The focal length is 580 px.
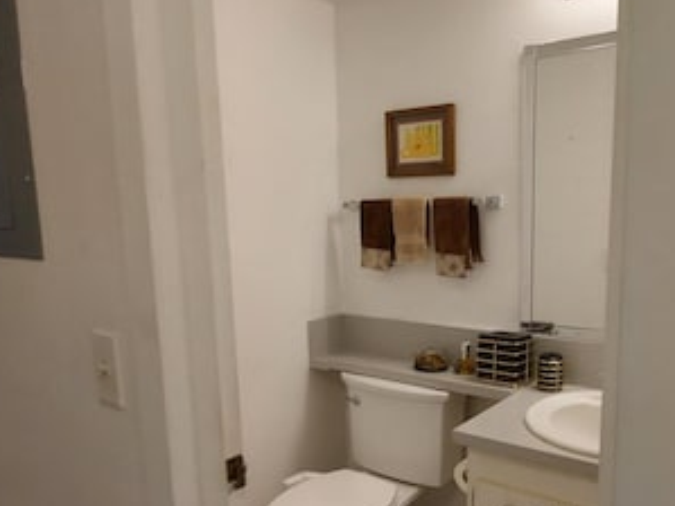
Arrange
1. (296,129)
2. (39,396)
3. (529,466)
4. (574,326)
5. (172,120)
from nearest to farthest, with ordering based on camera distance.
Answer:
(172,120)
(39,396)
(529,466)
(574,326)
(296,129)

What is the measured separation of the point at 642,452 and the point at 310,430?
2005 mm

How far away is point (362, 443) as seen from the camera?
2.06 meters

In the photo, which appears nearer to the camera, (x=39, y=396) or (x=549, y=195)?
(x=39, y=396)

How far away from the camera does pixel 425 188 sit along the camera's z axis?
84.1 inches

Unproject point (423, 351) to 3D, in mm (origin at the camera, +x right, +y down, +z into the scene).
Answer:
(338, 376, 2150)

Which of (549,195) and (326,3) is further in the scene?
(326,3)

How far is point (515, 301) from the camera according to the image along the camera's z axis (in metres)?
1.92

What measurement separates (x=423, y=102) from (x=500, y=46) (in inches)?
13.1

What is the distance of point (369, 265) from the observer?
7.40 feet

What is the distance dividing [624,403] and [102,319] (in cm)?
76

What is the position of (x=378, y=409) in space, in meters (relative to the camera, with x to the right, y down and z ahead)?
(0.16, 0.56, 2.02)

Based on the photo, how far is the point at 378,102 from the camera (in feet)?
7.43

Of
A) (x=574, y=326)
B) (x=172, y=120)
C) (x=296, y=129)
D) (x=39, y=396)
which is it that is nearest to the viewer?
(x=172, y=120)

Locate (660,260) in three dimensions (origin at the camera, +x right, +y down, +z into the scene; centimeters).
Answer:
(25, 1, 42)

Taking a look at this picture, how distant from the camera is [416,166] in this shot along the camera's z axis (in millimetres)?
2136

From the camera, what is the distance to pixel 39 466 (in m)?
1.14

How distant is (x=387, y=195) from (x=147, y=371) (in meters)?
1.54

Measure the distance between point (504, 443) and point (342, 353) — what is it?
3.65ft

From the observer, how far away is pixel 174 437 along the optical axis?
837mm

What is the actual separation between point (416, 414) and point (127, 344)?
125 centimetres

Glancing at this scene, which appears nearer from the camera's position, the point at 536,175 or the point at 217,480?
the point at 217,480

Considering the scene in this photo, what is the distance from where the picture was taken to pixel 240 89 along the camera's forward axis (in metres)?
2.10
